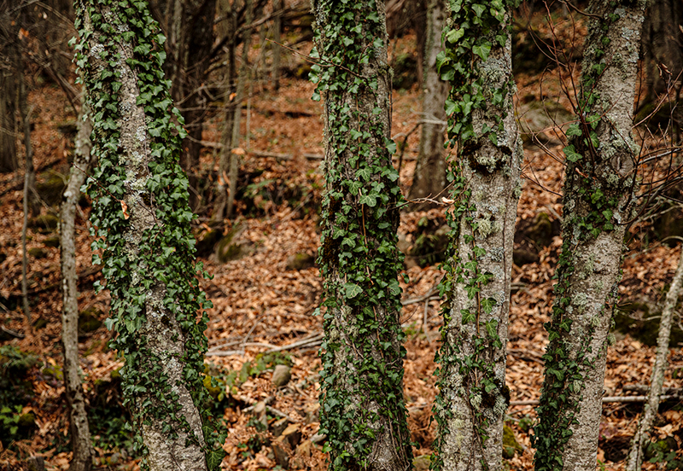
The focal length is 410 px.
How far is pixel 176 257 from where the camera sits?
3506 mm

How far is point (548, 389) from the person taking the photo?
358cm

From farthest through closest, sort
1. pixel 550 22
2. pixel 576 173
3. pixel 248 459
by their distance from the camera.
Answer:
1. pixel 248 459
2. pixel 576 173
3. pixel 550 22

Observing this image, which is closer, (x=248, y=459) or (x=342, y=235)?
(x=342, y=235)

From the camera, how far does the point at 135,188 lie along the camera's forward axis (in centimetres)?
339

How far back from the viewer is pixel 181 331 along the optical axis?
3.55 meters

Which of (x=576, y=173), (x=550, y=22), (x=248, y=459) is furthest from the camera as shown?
(x=248, y=459)

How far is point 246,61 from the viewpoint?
396 inches

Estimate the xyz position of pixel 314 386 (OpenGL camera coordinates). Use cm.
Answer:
(-39, -220, -595)

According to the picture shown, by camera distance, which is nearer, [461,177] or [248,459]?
[461,177]

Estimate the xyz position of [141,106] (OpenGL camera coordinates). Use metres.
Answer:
(-1.68, 1.08, -3.43)

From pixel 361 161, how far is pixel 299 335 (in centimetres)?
450

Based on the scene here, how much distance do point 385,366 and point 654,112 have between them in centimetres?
296

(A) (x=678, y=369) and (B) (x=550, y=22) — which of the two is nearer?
(B) (x=550, y=22)

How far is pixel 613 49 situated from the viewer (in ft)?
10.6

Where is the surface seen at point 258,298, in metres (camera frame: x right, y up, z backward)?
(-1.69, -1.28, -8.33)

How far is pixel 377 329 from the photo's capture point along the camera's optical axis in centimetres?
350

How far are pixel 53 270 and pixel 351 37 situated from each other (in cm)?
1054

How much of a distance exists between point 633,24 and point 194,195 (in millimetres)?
9929

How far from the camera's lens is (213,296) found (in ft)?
29.0

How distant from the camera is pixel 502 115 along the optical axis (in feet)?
9.75

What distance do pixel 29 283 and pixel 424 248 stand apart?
9.60 meters

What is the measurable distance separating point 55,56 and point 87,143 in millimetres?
3652
